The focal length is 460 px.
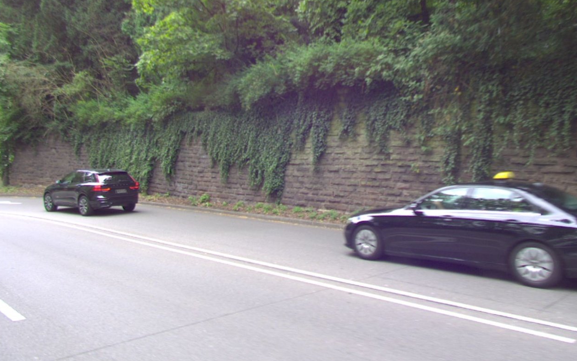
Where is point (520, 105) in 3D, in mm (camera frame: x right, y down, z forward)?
(5083, -1600, 9723)

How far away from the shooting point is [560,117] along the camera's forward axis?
905 cm

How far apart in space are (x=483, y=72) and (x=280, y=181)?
743 cm

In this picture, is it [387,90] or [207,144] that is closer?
[387,90]

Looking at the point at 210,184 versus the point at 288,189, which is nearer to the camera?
the point at 288,189

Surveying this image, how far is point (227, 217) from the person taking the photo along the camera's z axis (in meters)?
16.1

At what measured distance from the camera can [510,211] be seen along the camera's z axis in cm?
793

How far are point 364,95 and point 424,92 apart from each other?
1919mm

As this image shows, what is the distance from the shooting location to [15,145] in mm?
29180

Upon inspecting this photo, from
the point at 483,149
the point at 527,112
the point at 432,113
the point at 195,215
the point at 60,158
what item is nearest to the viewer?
the point at 527,112

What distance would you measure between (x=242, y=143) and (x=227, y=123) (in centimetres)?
119

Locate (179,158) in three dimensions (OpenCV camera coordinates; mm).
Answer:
(-4824, -942, 20900)

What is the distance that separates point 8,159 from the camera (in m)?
30.0

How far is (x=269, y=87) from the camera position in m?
14.8

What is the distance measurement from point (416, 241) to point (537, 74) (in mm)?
4995

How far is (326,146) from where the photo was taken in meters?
14.1

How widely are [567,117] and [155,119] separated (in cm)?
1700

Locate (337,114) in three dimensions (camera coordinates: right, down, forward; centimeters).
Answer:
(149, -193, 1385)

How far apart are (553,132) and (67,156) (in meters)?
25.7

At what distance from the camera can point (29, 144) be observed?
94.9 feet

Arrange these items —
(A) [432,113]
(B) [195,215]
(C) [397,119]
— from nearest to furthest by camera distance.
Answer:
(A) [432,113] < (C) [397,119] < (B) [195,215]

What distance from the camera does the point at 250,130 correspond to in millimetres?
16730

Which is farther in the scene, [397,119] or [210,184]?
[210,184]
